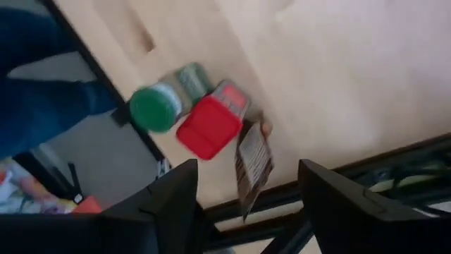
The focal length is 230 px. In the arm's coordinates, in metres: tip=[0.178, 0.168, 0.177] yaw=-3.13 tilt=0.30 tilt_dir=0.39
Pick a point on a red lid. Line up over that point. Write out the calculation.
Red lid: pixel (212, 125)
Spot straight below the gripper: (279, 75)
Error right in the image ≈ -0.054 m
Error up in the image ≈ -0.033 m
Image right, in the arm's axes = (cos(yaw), sin(yaw)) = (cos(-3.13), sin(-3.13)) = (-1.000, -0.012)
Image up, in the arm's axes = (-sin(yaw), cos(yaw)) = (0.012, -1.000)
Move = error right · image right + error up · image up = -0.054 · (-1.000, -0.012) + (-0.033) · (0.012, -1.000) = (0.054, 0.034) m
Target = tip + move = (0.178, 0.168) + (0.054, 0.034) = (0.232, 0.202) m
Distance to move = √(0.054² + 0.034²) = 0.064 m
Lined up already (within 0.02 m)? 0.064 ≥ 0.02, so no
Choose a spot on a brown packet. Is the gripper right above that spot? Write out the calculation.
Brown packet: pixel (254, 165)
Spot straight below the gripper: (279, 75)
Error right in the image ≈ -0.010 m
Error up in the image ≈ -0.067 m
Image right, in the arm's axes = (cos(yaw), sin(yaw)) = (cos(-3.13), sin(-3.13)) = (-1.000, -0.012)
Image up, in the arm's axes = (-sin(yaw), cos(yaw)) = (0.012, -1.000)
Move = error right · image right + error up · image up = -0.010 · (-1.000, -0.012) + (-0.067) · (0.012, -1.000) = (0.009, 0.067) m
Target = tip + move = (0.178, 0.168) + (0.009, 0.067) = (0.187, 0.235) m
Distance to move = √(0.009² + 0.067²) = 0.068 m
Lined up (within 0.02 m)? 0.068 ≥ 0.02, so no
